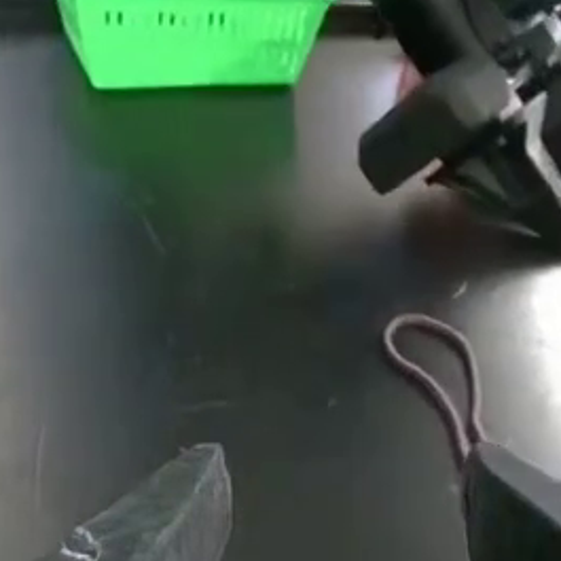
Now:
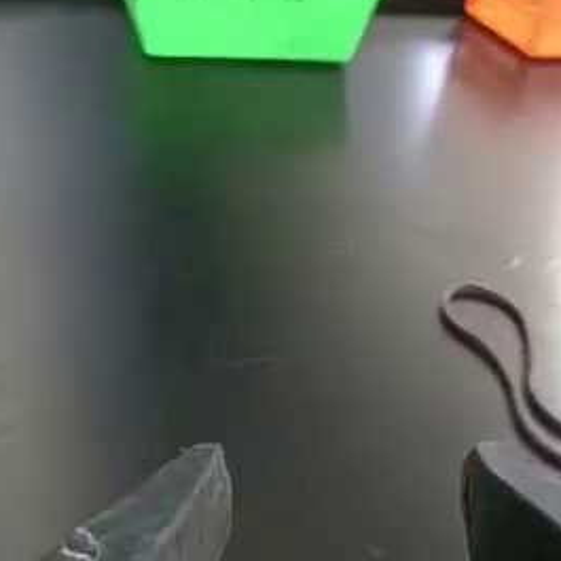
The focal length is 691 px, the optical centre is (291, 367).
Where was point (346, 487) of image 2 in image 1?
[287, 541]
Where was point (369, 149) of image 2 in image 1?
[317, 176]
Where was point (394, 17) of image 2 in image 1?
[338, 39]
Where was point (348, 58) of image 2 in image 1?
[295, 80]
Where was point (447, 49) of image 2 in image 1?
[395, 67]
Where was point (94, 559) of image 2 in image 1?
on the gripper
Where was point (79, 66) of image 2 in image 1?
[20, 99]
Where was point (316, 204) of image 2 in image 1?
[262, 236]
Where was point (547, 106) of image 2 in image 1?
hidden
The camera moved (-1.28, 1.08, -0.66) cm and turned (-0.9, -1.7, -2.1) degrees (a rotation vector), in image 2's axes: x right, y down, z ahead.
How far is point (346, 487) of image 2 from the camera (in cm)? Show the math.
Same point in image 1: (287, 541)
Lens distortion: small
Corrected for the turn = (287, 541) rotated by (0.9, 1.7, 2.1) degrees = (301, 530)
Shift in x = 301 - 346 = -45 px
Pixels from centre = 301 - 291 = 10 px
Depth = (focal length × move right - pixels from centre × move ahead) / shift = (691 × (-1.28) - 10 × (-0.66)) / (-45) = (-884.48 - (-6.6)) / (-45) = -877.88 / (-45) = 19.5 cm
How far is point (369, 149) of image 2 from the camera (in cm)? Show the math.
Same point in image 1: (317, 176)
Lens distortion: small
Corrected for the turn = (317, 176) rotated by (0.9, 1.7, 2.1) degrees = (345, 165)
Shift in x = 345 - 369 = -24 px
Pixels from centre = 345 - 291 = 54 px
Depth = (focal length × move right - pixels from centre × move ahead) / shift = (691 × (-1.28) - 54 × (-0.66)) / (-24) = (-884.48 - (-35.64)) / (-24) = -848.84 / (-24) = 35.4 cm
